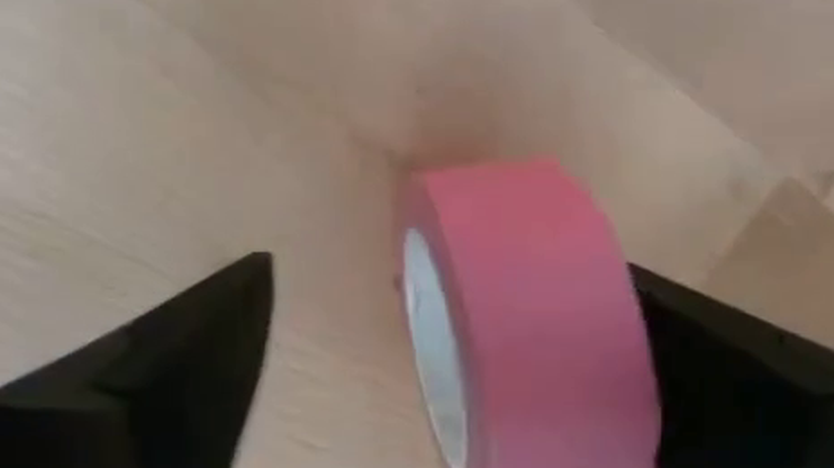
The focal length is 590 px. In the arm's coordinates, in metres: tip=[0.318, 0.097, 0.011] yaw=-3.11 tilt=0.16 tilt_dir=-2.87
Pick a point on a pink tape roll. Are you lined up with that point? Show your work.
Pink tape roll: pixel (534, 330)
Going straight down, the gripper lands at: (440, 282)
Error right in the picture ≈ 0.002 m
Error up in the picture ≈ 0.011 m (as if seen from straight overhead; perspective puts the point's pixel below the landing spot)
Picture right, in the arm's axes = (cos(yaw), sin(yaw)) = (cos(-3.11), sin(-3.11)) = (-1.000, -0.032)
Picture up, in the arm's axes = (-sin(yaw), cos(yaw)) = (0.032, -1.000)
Move = error right × picture right + error up × picture up = 0.002 × (-1.000, -0.032) + 0.011 × (0.032, -1.000) = (-0.002, -0.011) m
New position = tip + move = (0.318, 0.097) + (-0.002, -0.011) = (0.316, 0.086) m
Distance to move = √((-0.002)² + (-0.011)²) = 0.011 m
Lined up (within 0.02 m)? 0.011 < 0.02, so yes
